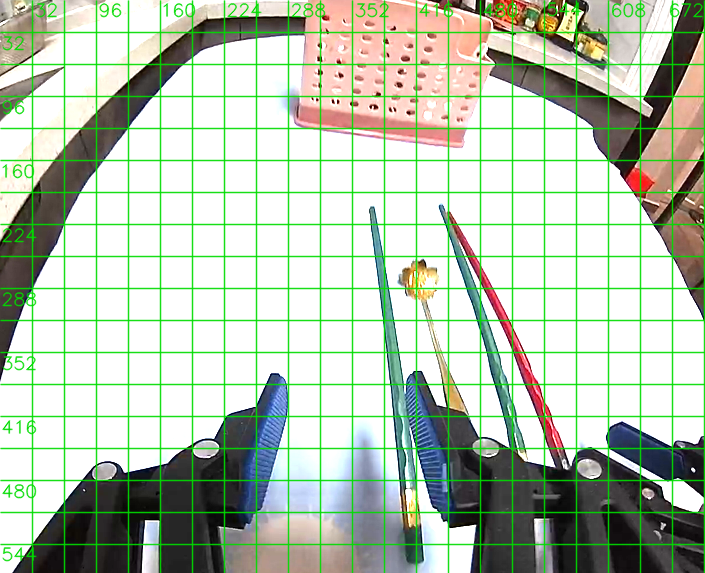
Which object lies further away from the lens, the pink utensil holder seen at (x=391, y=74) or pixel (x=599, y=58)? pixel (x=599, y=58)
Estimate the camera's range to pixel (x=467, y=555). about 0.136 metres
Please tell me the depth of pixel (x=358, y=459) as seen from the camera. about 0.163 metres
